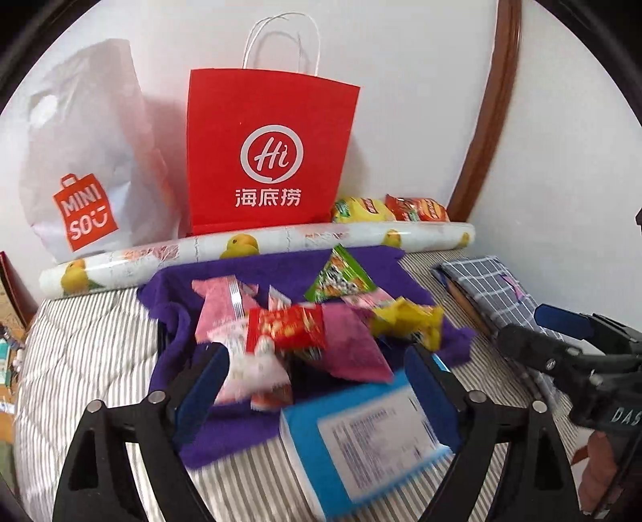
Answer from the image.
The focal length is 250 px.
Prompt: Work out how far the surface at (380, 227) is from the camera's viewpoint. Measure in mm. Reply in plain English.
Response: The camera is separated from the surface at (380, 227) by 398 mm.

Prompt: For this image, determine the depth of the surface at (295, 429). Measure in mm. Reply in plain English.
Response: The camera is separated from the surface at (295, 429) by 144 mm.

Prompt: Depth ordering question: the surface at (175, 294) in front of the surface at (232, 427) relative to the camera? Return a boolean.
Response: false

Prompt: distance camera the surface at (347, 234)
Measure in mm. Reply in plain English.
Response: The picture puts the surface at (347, 234) at a depth of 369 mm.

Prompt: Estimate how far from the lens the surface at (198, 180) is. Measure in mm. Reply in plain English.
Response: Along the camera's viewing axis, the surface at (198, 180) is 280 mm out.

